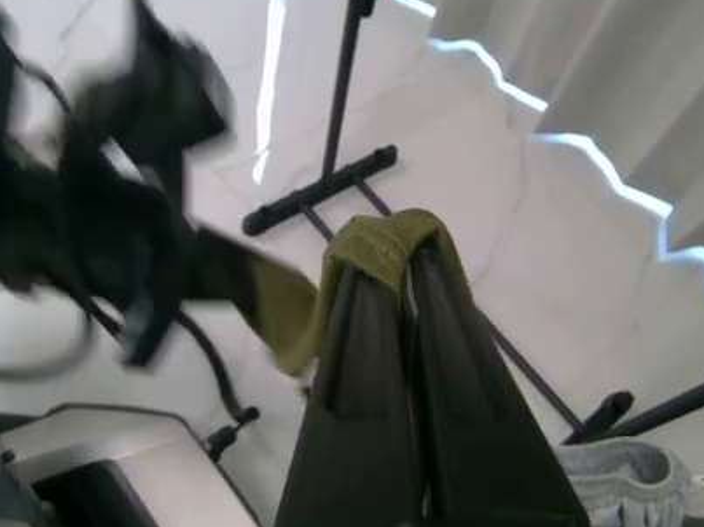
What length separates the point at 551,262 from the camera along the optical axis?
1.272 meters

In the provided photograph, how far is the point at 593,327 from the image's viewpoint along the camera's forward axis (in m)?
1.204

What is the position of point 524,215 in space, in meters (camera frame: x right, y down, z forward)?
(0.403, -0.112, 1.328)

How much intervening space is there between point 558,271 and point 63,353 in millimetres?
1013

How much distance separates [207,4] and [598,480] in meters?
1.488

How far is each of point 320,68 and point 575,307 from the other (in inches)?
33.89

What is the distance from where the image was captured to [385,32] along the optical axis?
5.194 ft

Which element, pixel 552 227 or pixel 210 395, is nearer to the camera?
pixel 210 395

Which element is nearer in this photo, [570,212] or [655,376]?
[655,376]

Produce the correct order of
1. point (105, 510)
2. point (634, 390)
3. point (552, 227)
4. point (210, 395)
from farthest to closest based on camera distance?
point (552, 227) > point (634, 390) > point (210, 395) > point (105, 510)

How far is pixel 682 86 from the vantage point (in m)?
1.186

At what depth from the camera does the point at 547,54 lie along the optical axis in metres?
1.409

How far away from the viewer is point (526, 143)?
1.442m

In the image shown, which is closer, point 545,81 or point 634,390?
point 634,390

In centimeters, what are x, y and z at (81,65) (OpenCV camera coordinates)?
(-64.9, -47.5, 134.1)

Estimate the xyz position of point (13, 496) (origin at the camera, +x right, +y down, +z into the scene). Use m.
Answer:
(-0.272, 0.188, 0.448)

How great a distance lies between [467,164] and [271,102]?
0.501 metres

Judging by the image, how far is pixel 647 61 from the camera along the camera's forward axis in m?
1.229

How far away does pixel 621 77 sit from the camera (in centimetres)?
128.5

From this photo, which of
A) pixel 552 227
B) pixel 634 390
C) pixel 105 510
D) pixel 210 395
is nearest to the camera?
pixel 105 510

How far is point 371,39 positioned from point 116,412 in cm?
121.1

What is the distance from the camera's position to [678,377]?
46.24 inches

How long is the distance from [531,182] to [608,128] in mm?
230
